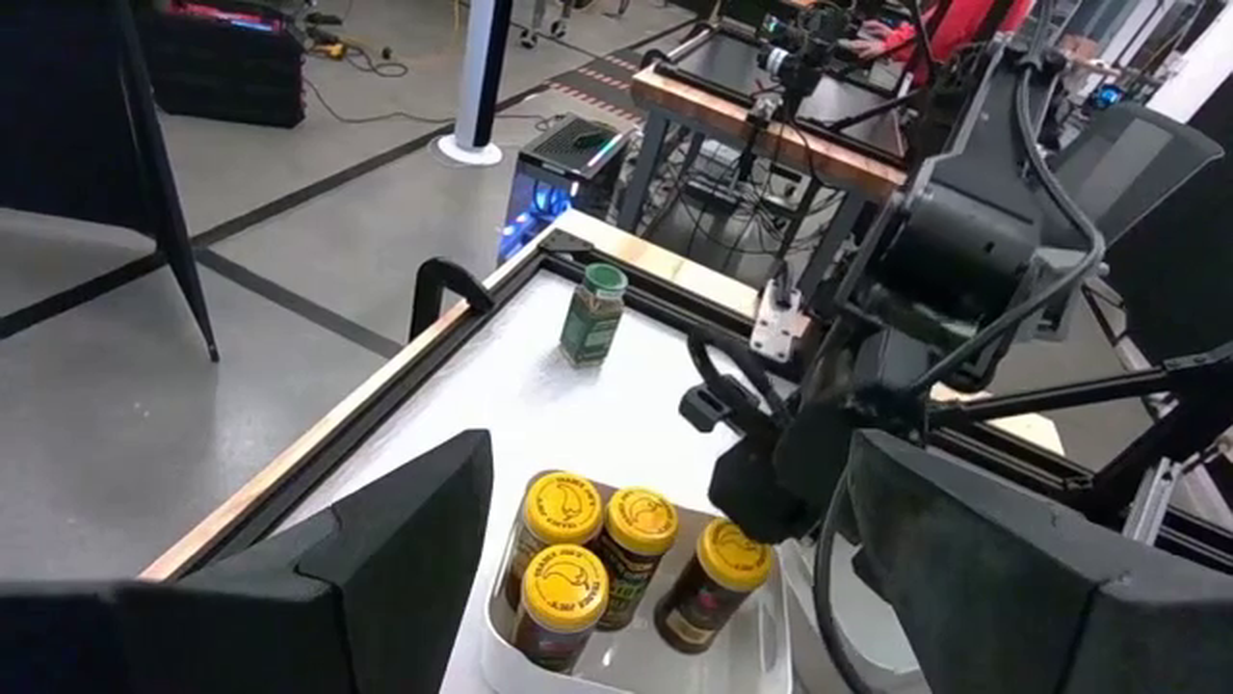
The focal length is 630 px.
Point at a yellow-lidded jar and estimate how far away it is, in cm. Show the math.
Pixel: (563, 604)
Opposite edges: (522, 590), (597, 622)
Size in the image = √((597 - 522)² + (622 - 590)²) = 82 px
Physical size ≈ 4.5 cm
Depth = focal length · physical size / size in the image = 630 · 4.5 / 82 = 34.6 cm
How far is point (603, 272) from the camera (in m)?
0.641
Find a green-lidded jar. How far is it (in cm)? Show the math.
Pixel: (598, 307)
Opposite edges: (577, 366), (610, 267)
Size in the image = √((610 - 577)² + (366 - 267)²) = 104 px
Physical size ≈ 11.3 cm
Depth = focal length · physical size / size in the image = 630 · 11.3 / 104 = 68.5 cm
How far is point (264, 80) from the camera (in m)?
2.507
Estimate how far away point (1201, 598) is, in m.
0.053
